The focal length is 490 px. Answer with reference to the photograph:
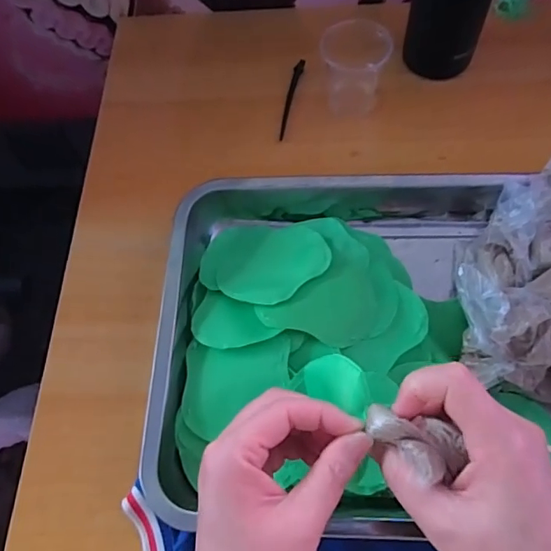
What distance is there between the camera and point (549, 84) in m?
0.519

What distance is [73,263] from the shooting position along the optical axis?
436 mm

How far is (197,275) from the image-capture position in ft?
1.324

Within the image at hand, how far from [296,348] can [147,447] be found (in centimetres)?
11.8

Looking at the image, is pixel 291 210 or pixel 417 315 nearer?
pixel 417 315

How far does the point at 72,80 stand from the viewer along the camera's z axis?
0.749m

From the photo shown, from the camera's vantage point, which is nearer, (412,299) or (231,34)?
(412,299)

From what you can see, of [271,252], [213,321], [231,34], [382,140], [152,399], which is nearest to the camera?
[152,399]

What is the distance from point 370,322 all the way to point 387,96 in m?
0.294

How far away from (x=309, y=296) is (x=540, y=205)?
194 millimetres

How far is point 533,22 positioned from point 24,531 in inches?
27.86

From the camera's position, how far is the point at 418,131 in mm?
517

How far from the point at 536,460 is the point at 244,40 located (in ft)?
1.938

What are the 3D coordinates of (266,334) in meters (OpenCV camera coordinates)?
(-0.006, 0.041, 0.343)

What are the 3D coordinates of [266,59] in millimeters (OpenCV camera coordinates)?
(-12, -285, 646)

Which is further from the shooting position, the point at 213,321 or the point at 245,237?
the point at 245,237

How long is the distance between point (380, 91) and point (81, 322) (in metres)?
0.386

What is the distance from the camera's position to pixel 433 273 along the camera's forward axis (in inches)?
16.12

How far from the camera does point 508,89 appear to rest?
528 mm

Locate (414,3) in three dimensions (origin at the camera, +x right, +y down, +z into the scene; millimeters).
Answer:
(141, -275, 496)

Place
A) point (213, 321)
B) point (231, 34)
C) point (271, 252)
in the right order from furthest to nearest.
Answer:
point (231, 34)
point (271, 252)
point (213, 321)

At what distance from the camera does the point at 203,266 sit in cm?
41.0

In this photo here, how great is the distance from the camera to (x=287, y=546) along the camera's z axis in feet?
0.714
